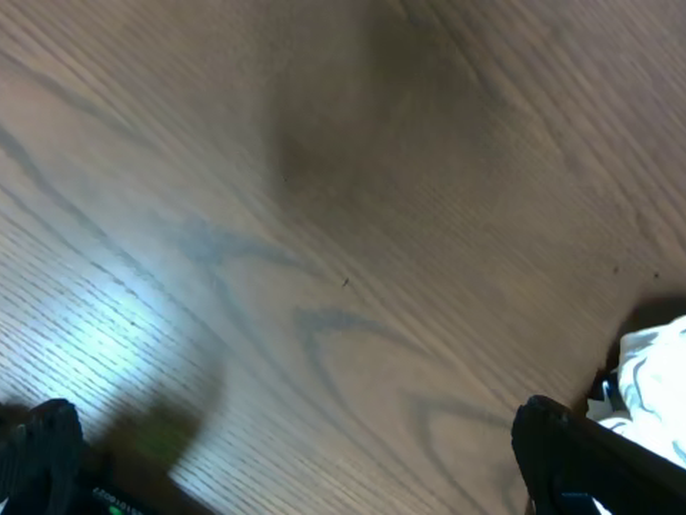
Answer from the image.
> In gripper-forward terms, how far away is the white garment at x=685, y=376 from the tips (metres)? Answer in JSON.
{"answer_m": 0.203}
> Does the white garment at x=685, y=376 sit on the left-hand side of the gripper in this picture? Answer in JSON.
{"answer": false}
